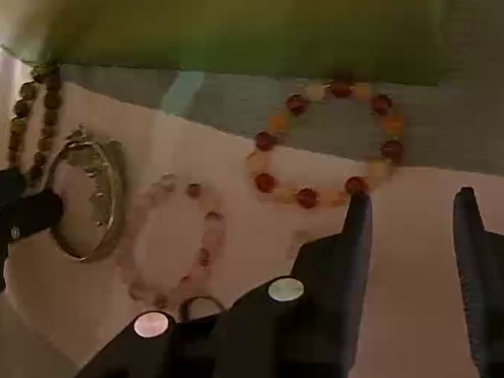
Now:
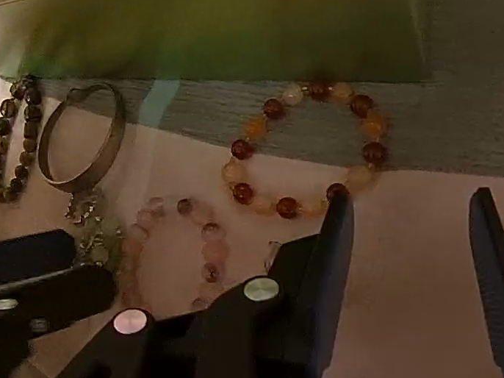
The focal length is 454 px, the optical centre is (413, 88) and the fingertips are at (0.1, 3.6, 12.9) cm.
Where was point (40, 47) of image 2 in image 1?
[63, 34]
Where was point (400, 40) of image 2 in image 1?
[421, 46]
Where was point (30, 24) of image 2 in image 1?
[54, 12]
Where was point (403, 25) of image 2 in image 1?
[426, 33]
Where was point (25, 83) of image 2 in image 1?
[46, 69]
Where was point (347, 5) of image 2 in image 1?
[380, 10]
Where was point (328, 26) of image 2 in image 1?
[358, 28]
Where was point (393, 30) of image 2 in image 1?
[416, 37]
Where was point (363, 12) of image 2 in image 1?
[394, 17]
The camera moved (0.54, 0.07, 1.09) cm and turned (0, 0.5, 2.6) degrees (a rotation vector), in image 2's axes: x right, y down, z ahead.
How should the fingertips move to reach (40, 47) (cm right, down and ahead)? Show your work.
In image 1: (63, 34)
Lens distortion: too large to triangulate
Estimated depth: about 16.1 cm
Right of the camera: about -17.8 cm
Down from the camera: about -2.0 cm
Offset = (right, down, depth) - fingertips = (-17.8, -2.0, 16.1) - (0.1, 3.6, 12.9) = (-17.9, -5.6, 3.2) cm
Between the fingers? no
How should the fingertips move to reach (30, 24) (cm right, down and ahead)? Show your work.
In image 1: (54, 12)
Lens distortion: too large to triangulate
Estimated depth: about 14.2 cm
Right of the camera: about -16.6 cm
Down from the camera: about -2.8 cm
Offset = (right, down, depth) - fingertips = (-16.6, -2.8, 14.2) - (0.1, 3.6, 12.9) = (-16.7, -6.4, 1.3) cm
Between the fingers? no
